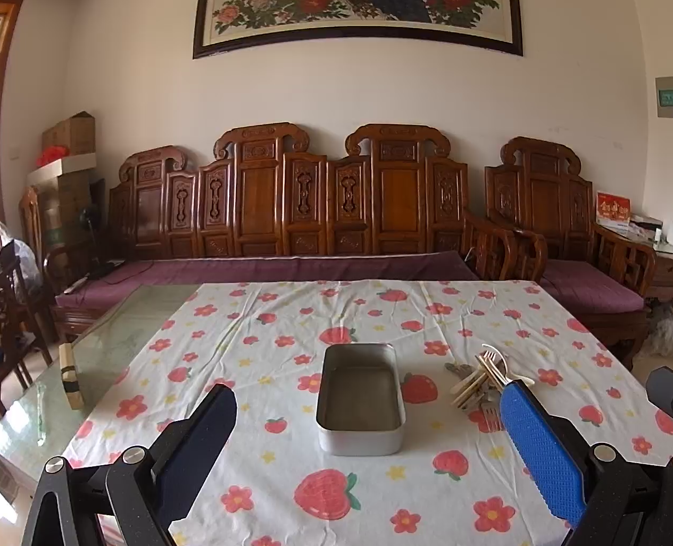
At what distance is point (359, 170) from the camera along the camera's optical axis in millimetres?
1555

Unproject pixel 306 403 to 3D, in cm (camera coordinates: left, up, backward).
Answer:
(5.3, -21.3, -50.5)

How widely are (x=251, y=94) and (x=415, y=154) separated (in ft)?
3.023

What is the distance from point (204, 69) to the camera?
4.849 ft

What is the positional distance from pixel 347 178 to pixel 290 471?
1.399 m

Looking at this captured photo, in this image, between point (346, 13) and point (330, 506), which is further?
point (346, 13)

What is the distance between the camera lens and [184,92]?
1.527 metres

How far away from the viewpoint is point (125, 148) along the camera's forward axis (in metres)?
1.645

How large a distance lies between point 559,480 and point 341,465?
388mm

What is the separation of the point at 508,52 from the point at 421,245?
1.207m

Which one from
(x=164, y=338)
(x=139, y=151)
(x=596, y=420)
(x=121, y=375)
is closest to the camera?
(x=596, y=420)

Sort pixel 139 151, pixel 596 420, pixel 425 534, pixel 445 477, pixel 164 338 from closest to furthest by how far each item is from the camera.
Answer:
pixel 425 534, pixel 445 477, pixel 596 420, pixel 164 338, pixel 139 151

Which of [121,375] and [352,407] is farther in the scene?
[121,375]

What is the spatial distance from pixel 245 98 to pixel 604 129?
2084mm

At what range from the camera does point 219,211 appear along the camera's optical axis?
164.0 centimetres

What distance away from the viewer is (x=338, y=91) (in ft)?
4.884

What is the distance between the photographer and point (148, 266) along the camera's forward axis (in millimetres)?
1575

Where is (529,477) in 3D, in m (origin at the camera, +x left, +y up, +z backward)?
(-0.254, -0.274, -0.319)

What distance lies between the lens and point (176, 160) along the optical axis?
1.620 metres

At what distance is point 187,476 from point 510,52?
199.5cm

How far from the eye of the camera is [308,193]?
62.57 inches

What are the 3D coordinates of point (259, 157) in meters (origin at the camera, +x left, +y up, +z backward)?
(0.401, 0.596, -1.582)

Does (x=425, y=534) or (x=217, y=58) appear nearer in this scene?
(x=425, y=534)
